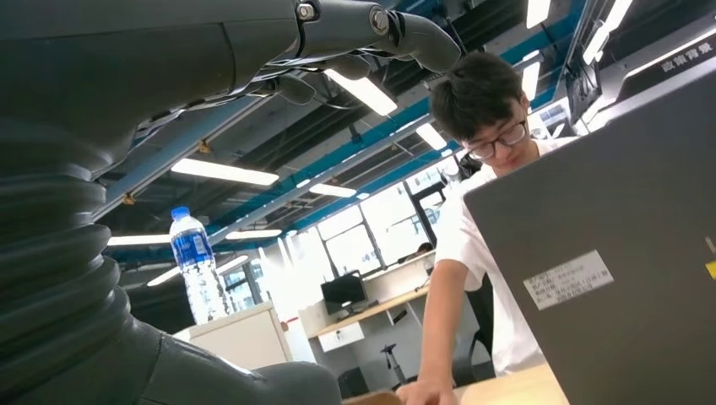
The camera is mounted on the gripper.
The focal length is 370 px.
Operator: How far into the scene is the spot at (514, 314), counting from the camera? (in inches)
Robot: That's 33.9 in.
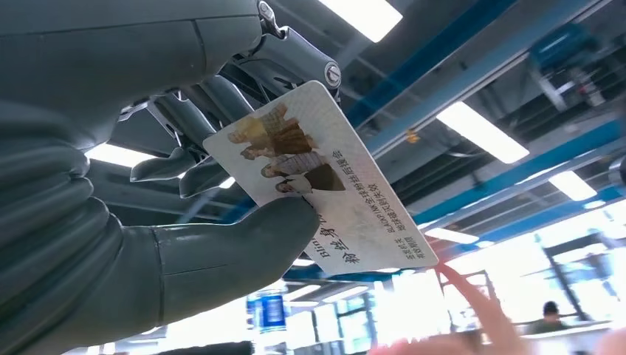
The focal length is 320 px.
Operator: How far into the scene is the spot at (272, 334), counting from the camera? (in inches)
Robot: That's 19.4 in.
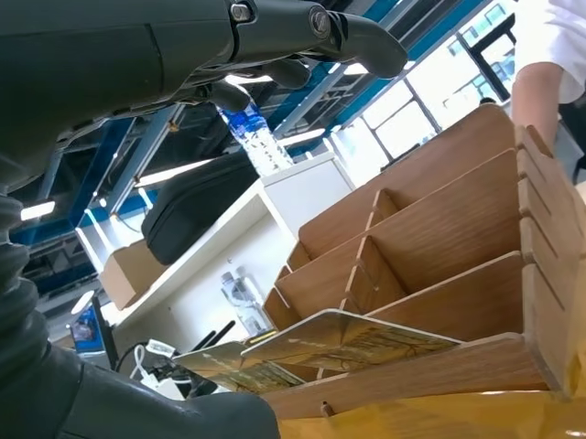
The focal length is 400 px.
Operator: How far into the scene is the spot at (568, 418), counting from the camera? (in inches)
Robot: That's 4.4 in.
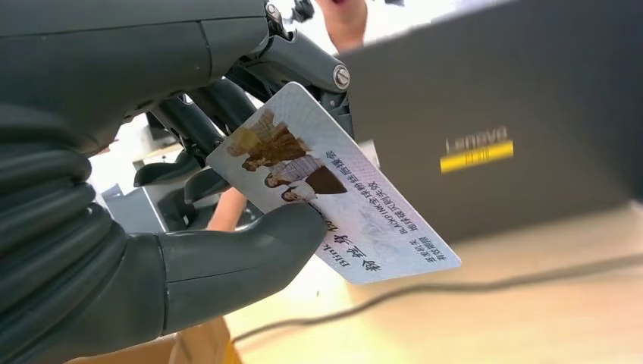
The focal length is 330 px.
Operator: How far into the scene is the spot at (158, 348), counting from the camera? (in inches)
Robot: That's 9.1 in.
